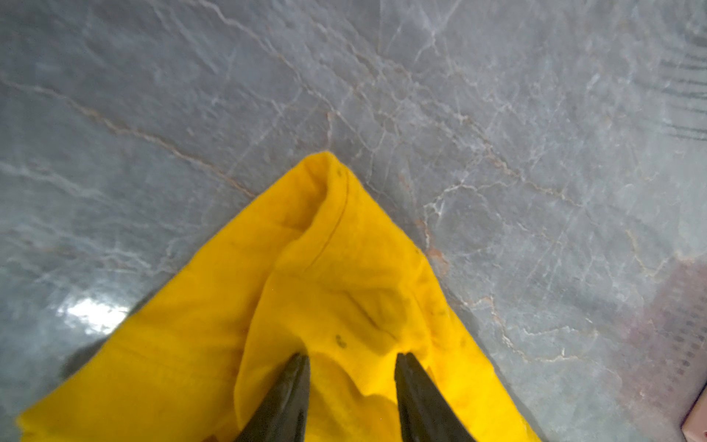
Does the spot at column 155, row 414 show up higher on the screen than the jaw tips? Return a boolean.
False
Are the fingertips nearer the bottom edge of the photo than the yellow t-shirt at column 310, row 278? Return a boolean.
True
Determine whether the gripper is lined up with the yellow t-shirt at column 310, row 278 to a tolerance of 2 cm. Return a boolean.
False
